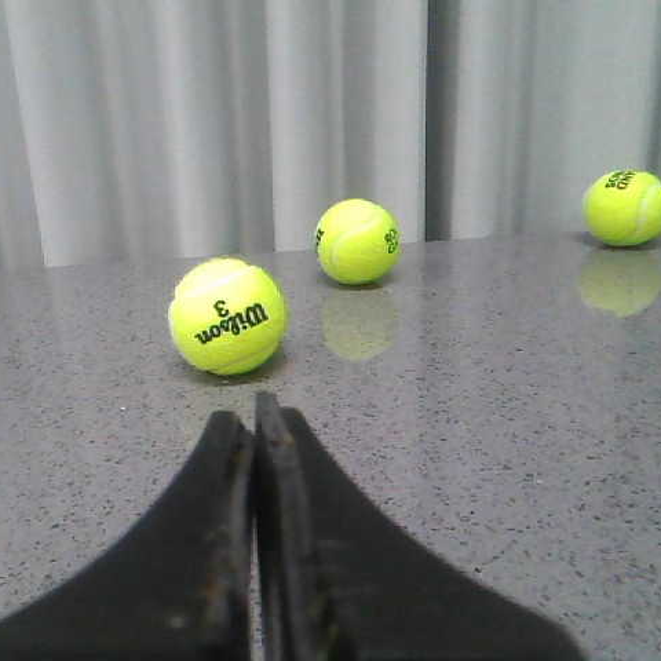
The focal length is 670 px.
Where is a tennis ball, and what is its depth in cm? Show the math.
Pixel: (227, 313)
Opposite edges: (210, 371), (244, 261)
Span in the image = sqrt((244 - 210)**2 + (371 - 261)**2) = 115 px
Real span ~ 6.5 cm
Depth = focal length * real span / span in the image = 670 * 6.5 / 115 = 37.9 cm
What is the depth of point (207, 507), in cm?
8.4
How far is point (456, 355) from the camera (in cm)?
40.1
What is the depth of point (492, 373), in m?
0.374
